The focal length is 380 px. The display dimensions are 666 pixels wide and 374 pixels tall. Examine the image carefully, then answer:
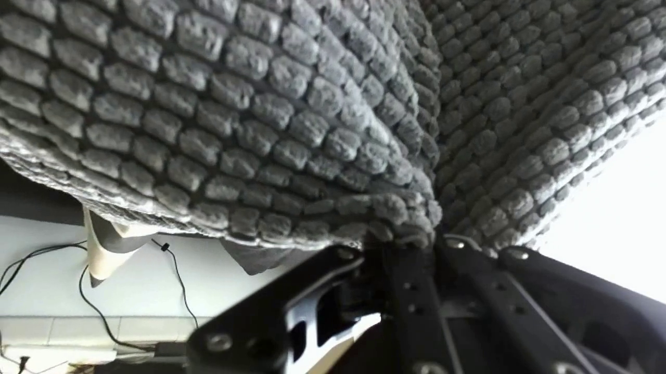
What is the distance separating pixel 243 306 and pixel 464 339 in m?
0.054

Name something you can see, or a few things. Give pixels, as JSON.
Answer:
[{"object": "pillow", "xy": [234, 129]}]

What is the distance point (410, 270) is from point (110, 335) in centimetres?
122.2

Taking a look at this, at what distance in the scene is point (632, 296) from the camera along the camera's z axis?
0.101m

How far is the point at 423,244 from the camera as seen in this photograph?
127 mm

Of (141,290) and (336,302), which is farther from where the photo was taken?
(141,290)

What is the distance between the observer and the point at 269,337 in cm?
8.7

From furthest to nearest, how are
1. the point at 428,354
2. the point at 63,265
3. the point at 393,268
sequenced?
the point at 63,265 > the point at 393,268 > the point at 428,354

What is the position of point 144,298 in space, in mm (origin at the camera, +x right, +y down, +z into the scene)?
(-550, 319, 1103)

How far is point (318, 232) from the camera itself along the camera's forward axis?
129 millimetres

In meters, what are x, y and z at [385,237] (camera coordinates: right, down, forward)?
(0.017, 0.016, 0.127)

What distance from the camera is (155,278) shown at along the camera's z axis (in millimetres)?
1118

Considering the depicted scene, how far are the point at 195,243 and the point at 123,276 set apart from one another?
21.0 cm

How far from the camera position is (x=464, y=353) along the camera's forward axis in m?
0.084

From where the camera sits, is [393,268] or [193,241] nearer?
[393,268]

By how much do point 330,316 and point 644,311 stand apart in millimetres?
84

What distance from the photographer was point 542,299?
106 millimetres

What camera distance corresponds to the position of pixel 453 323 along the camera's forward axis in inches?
3.69
